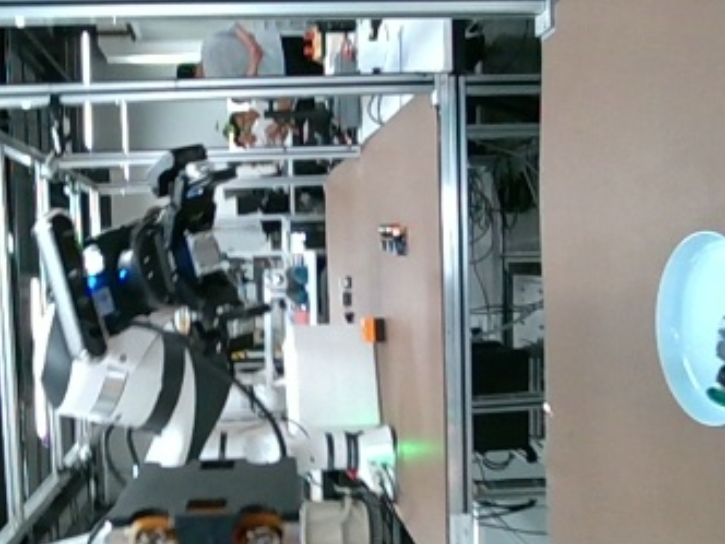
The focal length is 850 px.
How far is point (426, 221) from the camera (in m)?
2.087
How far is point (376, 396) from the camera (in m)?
2.791
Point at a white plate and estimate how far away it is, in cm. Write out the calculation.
Location: (715, 280)
Edges: (717, 234), (717, 424)
Apparent size = 424 - 234 = 190 px
Physical size ~ 17.8 cm
Depth = focal length * physical size / apparent size = 850 * 17.8 / 190 = 79.6 cm
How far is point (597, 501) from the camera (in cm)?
111.0
